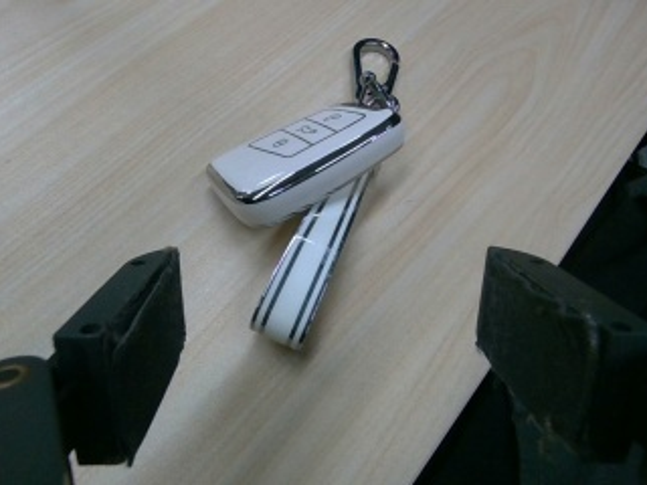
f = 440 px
If I'm looking through this camera, how far away is the point at <449, 437>? No need to be exact. Don't use digits.
Answer: Fourteen centimetres
What's the distance from my viewpoint to the fob at <304, 160>? No need to be exact. Don't use digits.
Answer: Fourteen centimetres
Determine whether the point at <251, 138> is positioned at a distance of less than 8 centimetres from the camera. Return a boolean.
Answer: False
